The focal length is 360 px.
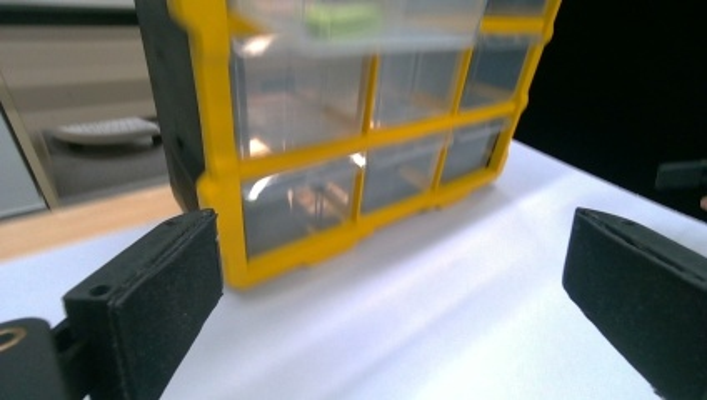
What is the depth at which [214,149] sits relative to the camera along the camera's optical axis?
0.744 ft

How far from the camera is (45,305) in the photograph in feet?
0.924

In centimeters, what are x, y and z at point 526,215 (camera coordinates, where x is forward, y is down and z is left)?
(46.0, 2.0, -21.9)

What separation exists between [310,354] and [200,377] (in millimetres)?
77

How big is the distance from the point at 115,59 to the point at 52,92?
20.9 centimetres

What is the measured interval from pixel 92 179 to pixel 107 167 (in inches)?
4.22

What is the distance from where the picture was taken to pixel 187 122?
24.6 centimetres

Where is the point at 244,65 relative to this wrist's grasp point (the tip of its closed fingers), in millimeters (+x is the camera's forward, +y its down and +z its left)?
(102, -88, 75)

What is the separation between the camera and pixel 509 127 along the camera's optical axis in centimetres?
46.4

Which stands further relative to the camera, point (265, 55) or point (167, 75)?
point (167, 75)

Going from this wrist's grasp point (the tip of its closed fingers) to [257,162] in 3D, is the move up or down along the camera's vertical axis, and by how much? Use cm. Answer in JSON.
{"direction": "up", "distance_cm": 3.4}

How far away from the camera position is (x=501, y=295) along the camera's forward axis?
0.341m

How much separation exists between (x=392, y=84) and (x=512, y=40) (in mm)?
162

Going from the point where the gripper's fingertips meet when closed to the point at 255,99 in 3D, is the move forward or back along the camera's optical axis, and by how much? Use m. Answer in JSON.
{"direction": "forward", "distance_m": 0.120}

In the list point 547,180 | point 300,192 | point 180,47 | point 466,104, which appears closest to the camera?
point 180,47

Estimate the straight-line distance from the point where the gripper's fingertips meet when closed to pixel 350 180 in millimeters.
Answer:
225

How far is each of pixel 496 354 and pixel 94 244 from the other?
0.373 metres

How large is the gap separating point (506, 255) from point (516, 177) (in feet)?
0.654

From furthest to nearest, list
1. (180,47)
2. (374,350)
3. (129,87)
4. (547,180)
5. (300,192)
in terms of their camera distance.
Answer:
(129,87) → (547,180) → (300,192) → (374,350) → (180,47)

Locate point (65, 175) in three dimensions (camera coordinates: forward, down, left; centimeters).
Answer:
(149.0, -10.2, 119.6)

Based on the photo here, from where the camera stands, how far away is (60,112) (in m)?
1.141

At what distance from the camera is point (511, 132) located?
0.472 m

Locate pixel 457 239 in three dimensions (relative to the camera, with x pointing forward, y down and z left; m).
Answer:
(0.406, 0.044, -0.116)

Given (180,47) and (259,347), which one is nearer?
(180,47)

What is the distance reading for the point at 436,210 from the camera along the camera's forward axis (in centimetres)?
44.8

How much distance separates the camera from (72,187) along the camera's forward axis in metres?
1.431

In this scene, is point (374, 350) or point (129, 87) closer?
point (374, 350)
